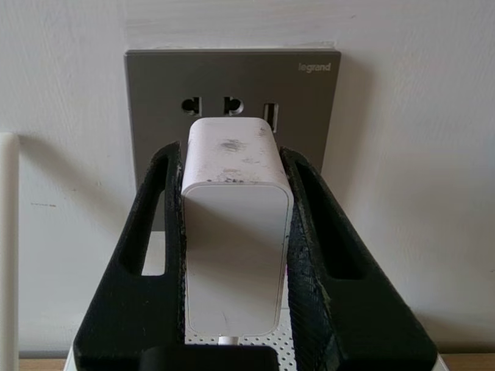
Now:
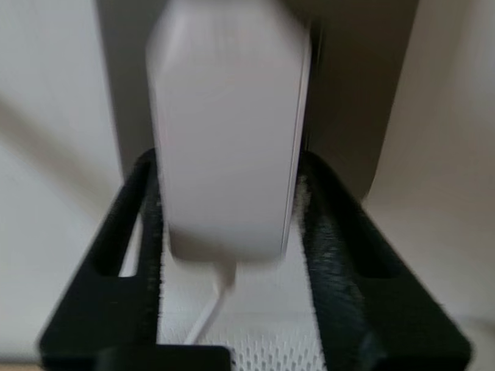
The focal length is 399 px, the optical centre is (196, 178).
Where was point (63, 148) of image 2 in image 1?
[95, 178]
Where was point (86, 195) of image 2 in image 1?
[111, 212]
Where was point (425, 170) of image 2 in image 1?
[355, 187]
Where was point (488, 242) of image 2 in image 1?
[405, 238]
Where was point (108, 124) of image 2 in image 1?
[130, 160]
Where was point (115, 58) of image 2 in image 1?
[139, 116]
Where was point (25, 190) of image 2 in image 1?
[65, 210]
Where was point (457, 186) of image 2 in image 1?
[378, 198]
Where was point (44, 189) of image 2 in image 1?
[79, 209]
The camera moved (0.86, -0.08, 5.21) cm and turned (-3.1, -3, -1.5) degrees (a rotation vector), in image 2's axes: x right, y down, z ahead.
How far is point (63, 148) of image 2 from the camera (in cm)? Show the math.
In image 1: (95, 178)
Lens distortion: small
Without the rotation = (95, 178) rotated by (3.1, 3, 1.5) degrees = (117, 154)
Parallax in x = 117 − 63 = 54 px
Pixels from centre = 117 − 196 = -79 px
Depth = (focal length × move right − pixels from centre × move ahead) / parallax = (399 × 0.86 − (-79) × 5.21) / 54 = (343.14 − (-411.59)) / 54 = 754.73 / 54 = 14.0 cm
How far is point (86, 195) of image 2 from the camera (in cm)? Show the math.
In image 1: (111, 212)
Lens distortion: small
Without the rotation = (111, 212) rotated by (3.1, 3, 1.5) degrees = (132, 188)
Parallax in x = 132 − 86 = 46 px
Pixels from centre = 132 − 196 = -64 px
Depth = (focal length × move right − pixels from centre × move ahead) / parallax = (399 × 0.86 − (-64) × 5.21) / 46 = (343.14 − (-333.44)) / 46 = 676.58 / 46 = 14.7 cm
